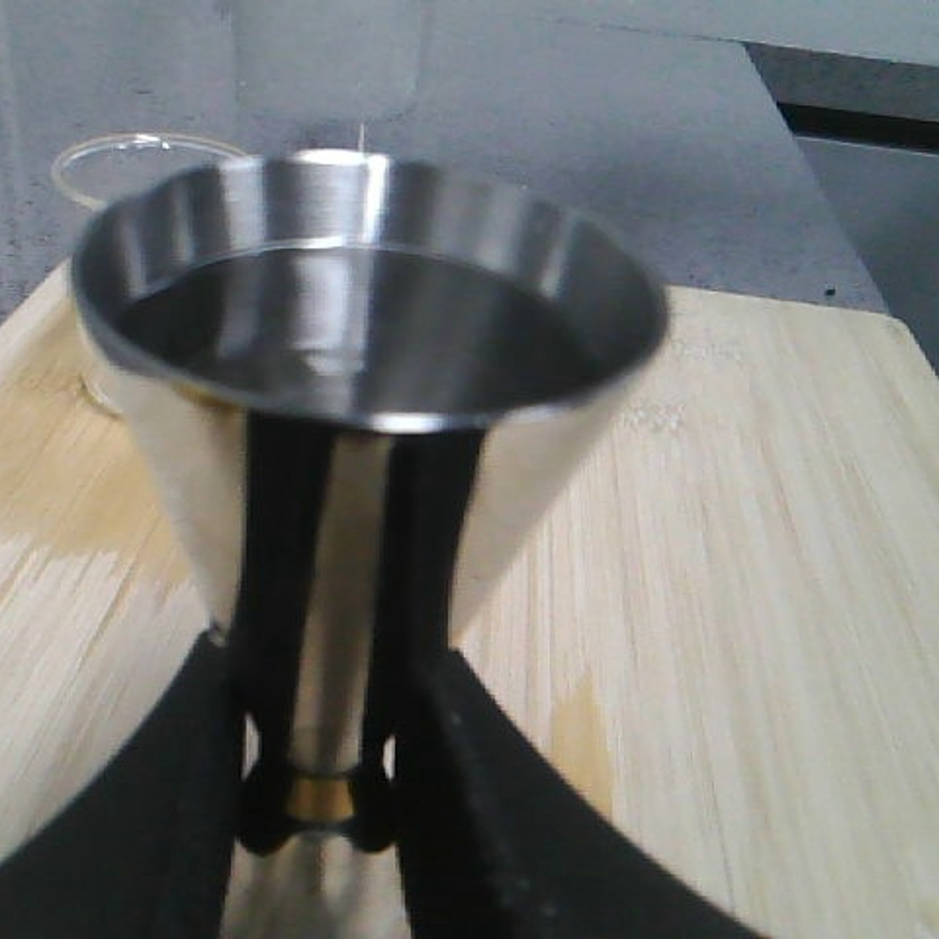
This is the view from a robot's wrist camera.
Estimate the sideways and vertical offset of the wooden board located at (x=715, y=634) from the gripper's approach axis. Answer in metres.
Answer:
right 0.083 m; down 0.041 m
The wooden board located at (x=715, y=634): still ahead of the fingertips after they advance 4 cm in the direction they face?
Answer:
yes
